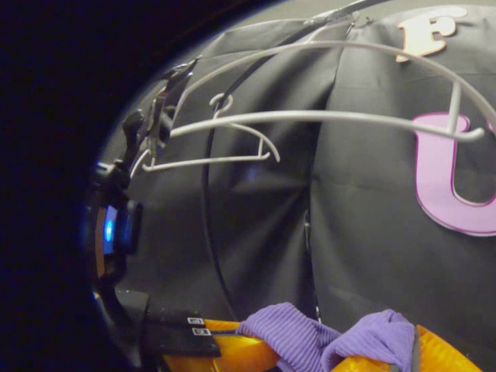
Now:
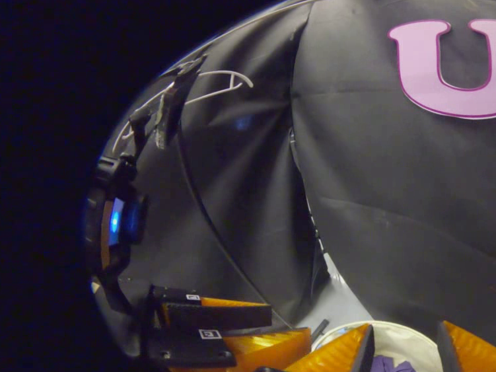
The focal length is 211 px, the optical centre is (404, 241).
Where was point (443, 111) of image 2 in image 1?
[451, 225]
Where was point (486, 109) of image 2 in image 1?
[489, 226]
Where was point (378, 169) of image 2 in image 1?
[386, 269]
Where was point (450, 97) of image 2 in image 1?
[458, 211]
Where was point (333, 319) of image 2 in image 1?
out of view
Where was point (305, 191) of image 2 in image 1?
[312, 273]
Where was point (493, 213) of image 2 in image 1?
[486, 314]
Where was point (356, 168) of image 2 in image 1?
[366, 265]
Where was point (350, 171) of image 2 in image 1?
[360, 266]
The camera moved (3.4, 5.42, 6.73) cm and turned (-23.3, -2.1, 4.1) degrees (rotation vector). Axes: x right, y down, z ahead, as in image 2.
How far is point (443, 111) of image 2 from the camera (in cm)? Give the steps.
In image 1: (451, 225)
Lens distortion: too large to triangulate
Depth ≈ 31.4 cm
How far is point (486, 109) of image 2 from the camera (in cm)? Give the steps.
In image 1: (489, 226)
Lens distortion: too large to triangulate
Depth ≈ 26.8 cm
